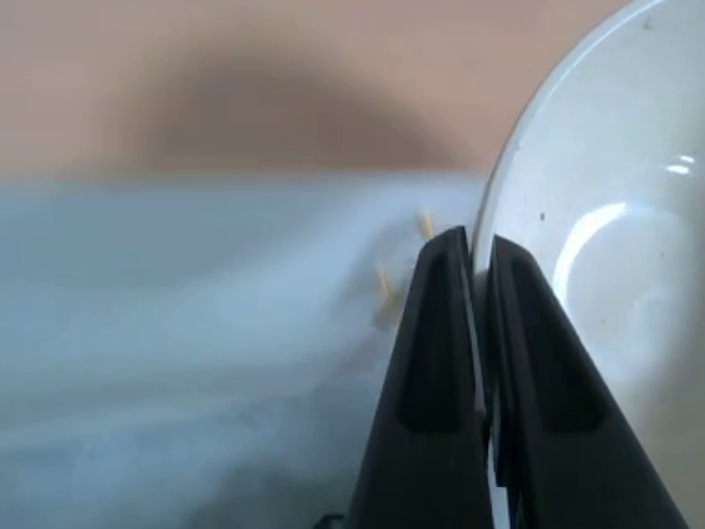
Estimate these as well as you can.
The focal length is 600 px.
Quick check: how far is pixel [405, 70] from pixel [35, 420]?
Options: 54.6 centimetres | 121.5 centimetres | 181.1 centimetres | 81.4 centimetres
54.6 centimetres
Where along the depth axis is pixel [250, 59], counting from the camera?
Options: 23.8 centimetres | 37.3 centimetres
23.8 centimetres
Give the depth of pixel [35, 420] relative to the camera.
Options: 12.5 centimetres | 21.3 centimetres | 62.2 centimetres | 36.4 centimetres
62.2 centimetres
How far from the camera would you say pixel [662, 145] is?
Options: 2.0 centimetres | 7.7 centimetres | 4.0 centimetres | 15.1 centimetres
15.1 centimetres
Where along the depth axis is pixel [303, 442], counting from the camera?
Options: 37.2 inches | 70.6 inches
37.2 inches
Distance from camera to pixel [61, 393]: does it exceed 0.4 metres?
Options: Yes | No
Yes
